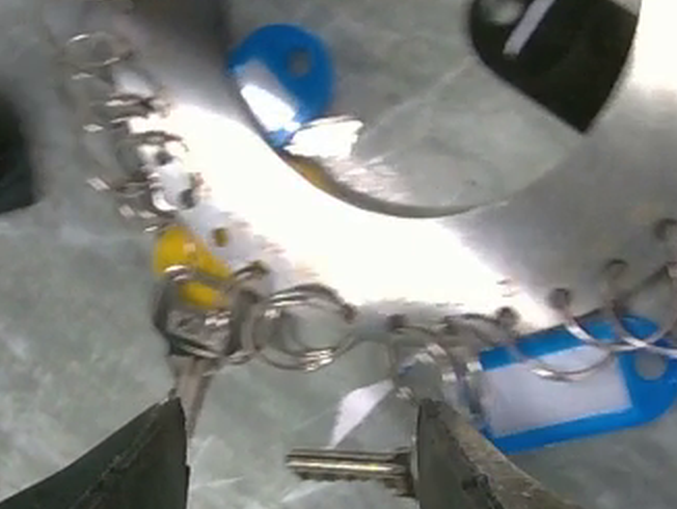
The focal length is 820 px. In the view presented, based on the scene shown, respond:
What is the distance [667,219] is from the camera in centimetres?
15.7

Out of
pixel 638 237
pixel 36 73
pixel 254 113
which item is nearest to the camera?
pixel 638 237

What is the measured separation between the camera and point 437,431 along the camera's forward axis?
0.12 meters

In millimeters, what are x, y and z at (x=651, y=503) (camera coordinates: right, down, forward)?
(66, 52, 168)

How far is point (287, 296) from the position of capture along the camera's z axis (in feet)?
0.61

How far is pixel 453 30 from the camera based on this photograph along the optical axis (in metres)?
0.17

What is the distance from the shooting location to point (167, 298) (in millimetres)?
199

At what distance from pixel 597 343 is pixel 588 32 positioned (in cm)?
5.9

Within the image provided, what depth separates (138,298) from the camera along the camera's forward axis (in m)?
0.21

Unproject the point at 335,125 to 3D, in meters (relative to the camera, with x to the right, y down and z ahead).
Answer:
(-0.001, -0.027, 0.178)

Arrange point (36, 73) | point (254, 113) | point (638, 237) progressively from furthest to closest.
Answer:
point (36, 73), point (254, 113), point (638, 237)

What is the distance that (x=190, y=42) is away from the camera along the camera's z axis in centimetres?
18.6

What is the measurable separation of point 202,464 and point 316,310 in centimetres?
5.5

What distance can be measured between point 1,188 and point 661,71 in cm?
12.0

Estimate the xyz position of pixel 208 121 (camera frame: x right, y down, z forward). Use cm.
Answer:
(-2.9, -2.9, 18.5)

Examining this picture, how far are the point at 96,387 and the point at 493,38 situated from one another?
13.4 centimetres

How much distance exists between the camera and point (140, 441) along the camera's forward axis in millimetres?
118

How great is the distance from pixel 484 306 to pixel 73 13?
0.12m

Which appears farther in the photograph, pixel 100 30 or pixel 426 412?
pixel 100 30

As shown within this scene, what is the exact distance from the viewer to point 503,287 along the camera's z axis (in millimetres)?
170

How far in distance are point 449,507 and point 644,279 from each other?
0.08 meters

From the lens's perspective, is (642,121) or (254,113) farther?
(254,113)

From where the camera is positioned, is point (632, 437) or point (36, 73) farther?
point (36, 73)
